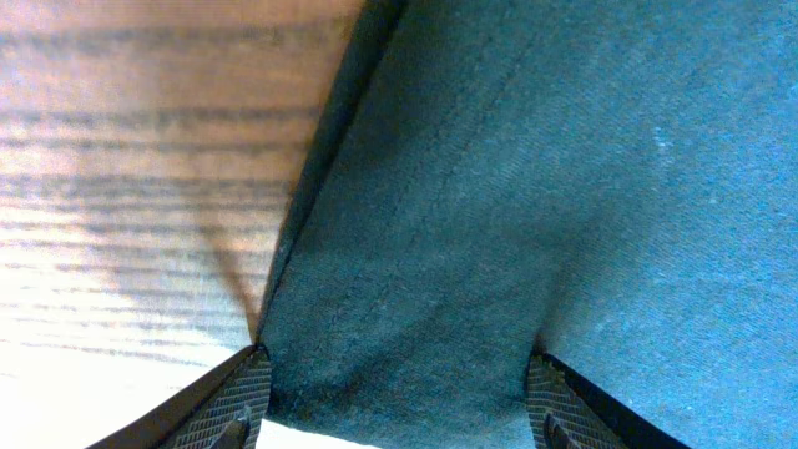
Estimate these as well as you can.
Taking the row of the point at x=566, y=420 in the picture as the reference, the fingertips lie above it.
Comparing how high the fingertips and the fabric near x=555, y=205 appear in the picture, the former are lower.
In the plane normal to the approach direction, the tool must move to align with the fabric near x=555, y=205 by 1.2 inches right and 1.7 inches up.
